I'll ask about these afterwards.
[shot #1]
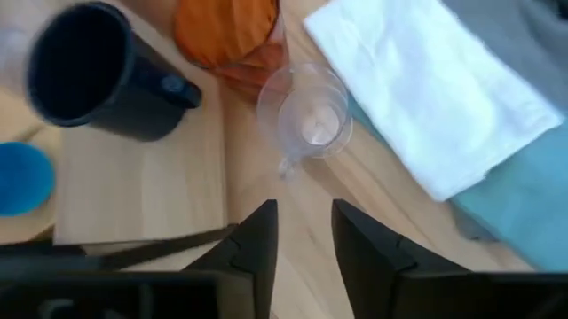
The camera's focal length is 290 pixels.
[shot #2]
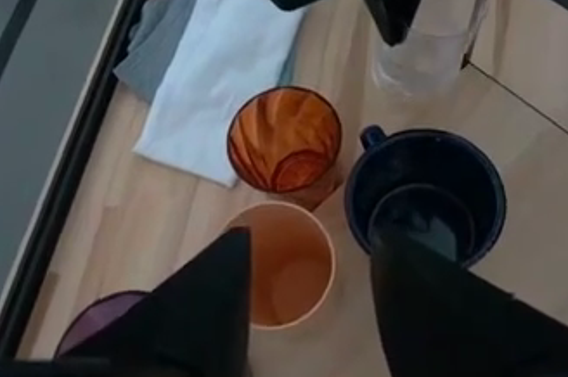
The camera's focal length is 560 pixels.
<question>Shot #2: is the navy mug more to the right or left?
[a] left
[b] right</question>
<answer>b</answer>
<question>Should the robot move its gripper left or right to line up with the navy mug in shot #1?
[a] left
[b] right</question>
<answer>a</answer>
